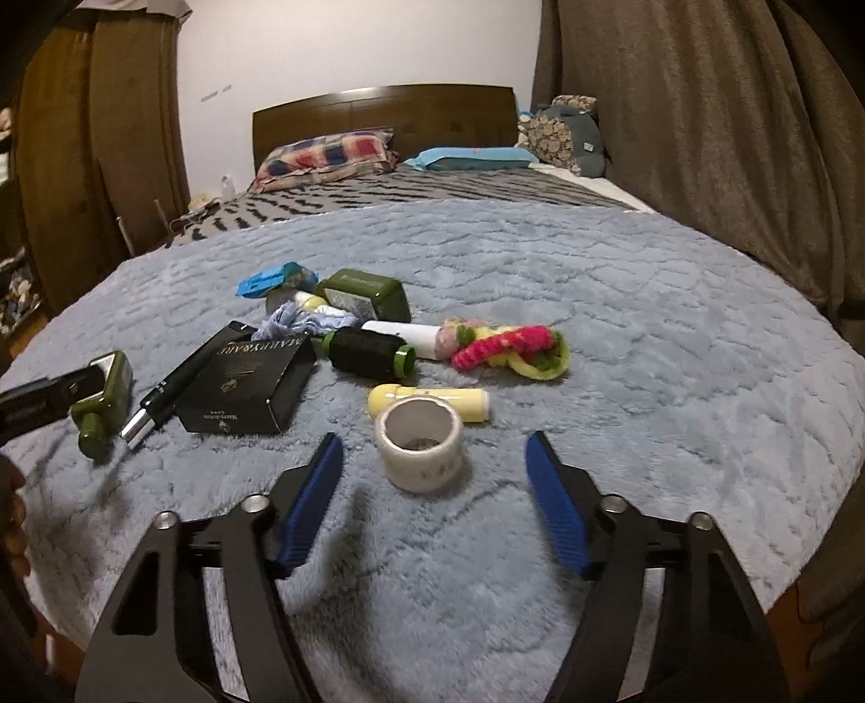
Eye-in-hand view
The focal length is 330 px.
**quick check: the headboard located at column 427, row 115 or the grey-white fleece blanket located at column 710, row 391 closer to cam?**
grey-white fleece blanket

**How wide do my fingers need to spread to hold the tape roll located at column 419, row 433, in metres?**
0.031

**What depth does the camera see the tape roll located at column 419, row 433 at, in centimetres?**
14.0

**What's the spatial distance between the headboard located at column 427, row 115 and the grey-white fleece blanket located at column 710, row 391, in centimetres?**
182.7

